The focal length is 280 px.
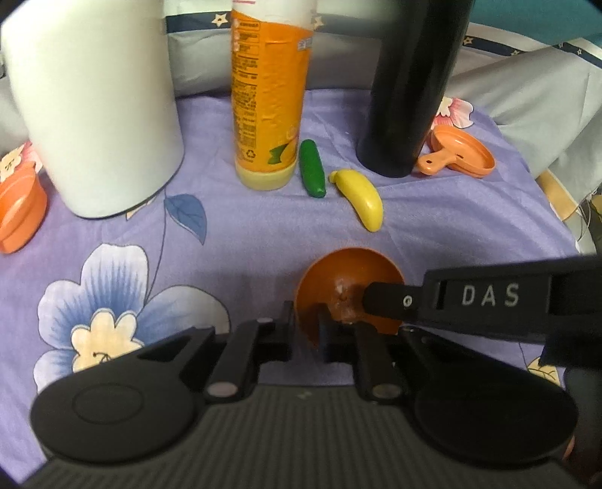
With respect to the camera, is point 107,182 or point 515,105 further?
point 515,105

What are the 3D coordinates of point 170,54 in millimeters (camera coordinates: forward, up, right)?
(216, 193, -138)

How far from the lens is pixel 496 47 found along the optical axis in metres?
0.222

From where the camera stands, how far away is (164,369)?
6.3 cm

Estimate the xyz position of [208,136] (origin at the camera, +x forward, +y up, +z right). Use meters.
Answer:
(0.270, 0.112, -0.101)

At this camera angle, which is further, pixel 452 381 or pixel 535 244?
pixel 535 244

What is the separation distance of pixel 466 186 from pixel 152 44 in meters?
0.326

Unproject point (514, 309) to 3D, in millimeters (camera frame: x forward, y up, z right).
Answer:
(62, -20, 61)

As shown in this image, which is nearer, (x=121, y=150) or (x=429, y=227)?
(x=121, y=150)

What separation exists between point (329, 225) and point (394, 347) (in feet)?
0.465

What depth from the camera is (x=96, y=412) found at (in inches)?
1.59

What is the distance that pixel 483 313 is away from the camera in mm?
72

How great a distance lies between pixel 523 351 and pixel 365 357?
0.206m

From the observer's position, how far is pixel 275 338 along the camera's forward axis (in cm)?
9.9

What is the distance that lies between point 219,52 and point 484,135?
15.53 inches

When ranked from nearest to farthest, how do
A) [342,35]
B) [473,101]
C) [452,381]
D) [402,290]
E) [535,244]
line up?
[452,381]
[402,290]
[342,35]
[535,244]
[473,101]

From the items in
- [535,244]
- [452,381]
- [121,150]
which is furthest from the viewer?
[535,244]

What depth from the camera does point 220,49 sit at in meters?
0.229

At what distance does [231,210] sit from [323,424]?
0.193 meters

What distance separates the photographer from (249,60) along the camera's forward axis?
0.144 m

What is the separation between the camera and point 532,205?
0.279 meters

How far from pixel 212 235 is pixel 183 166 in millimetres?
91

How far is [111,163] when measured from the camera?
17.5 cm
